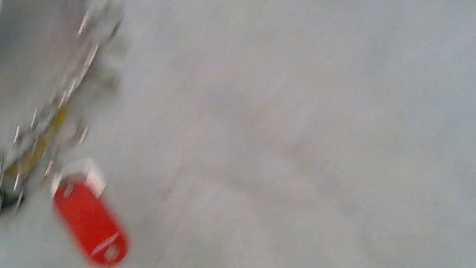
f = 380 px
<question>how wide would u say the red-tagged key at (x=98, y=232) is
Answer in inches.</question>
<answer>about 0.8 inches</answer>
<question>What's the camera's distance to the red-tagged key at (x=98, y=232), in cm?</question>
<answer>about 18.8 centimetres</answer>
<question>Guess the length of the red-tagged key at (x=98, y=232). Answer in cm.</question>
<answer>about 5.0 centimetres</answer>
